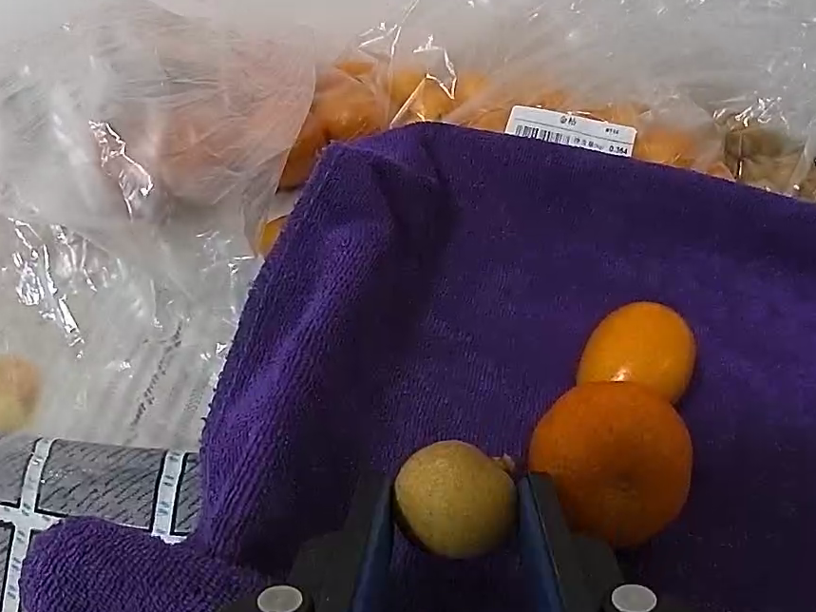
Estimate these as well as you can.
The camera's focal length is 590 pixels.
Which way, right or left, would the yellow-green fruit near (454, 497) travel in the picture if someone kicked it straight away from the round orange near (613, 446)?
Left
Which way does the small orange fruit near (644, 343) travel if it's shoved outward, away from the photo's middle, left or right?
Right
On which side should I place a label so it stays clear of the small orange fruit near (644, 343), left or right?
Left
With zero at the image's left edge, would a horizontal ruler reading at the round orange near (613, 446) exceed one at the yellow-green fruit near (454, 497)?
Yes
